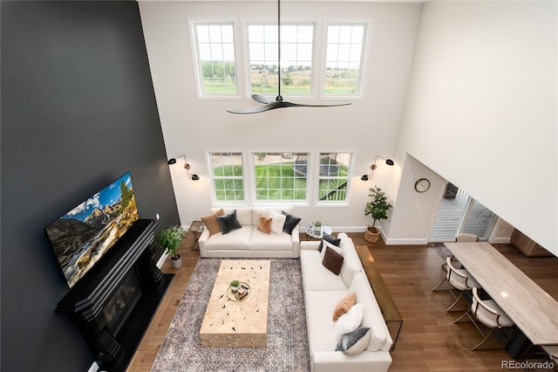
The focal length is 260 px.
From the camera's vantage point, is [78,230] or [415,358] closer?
[78,230]

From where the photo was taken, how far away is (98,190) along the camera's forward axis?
11.7 feet

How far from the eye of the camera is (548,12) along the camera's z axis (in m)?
2.45

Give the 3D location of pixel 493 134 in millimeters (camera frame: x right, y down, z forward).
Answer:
(2577, -614, 3092)

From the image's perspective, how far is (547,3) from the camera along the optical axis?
2.45 metres

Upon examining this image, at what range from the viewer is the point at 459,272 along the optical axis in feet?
13.4

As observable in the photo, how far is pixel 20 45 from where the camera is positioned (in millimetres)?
2580

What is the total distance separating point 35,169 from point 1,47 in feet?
3.81

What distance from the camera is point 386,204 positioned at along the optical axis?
593 centimetres

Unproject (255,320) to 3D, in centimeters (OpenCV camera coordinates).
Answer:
(-34, 198, 380)

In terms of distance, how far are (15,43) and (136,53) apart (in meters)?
2.30

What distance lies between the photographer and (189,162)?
19.6 feet

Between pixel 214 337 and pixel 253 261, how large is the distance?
157 cm

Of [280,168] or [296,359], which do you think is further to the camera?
[280,168]

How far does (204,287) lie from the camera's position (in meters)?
4.88

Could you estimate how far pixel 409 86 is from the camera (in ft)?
17.1

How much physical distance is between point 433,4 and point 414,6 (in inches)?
17.1

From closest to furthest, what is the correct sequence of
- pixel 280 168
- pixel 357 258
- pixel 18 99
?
1. pixel 18 99
2. pixel 357 258
3. pixel 280 168

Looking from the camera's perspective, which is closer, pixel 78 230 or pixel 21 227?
pixel 21 227

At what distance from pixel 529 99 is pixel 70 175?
5.21m

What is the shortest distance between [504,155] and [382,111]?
9.34ft

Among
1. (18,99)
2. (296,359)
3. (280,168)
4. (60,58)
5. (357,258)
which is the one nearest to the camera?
(18,99)

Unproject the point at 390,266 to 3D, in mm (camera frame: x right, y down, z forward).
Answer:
(2345, 1701, 5418)
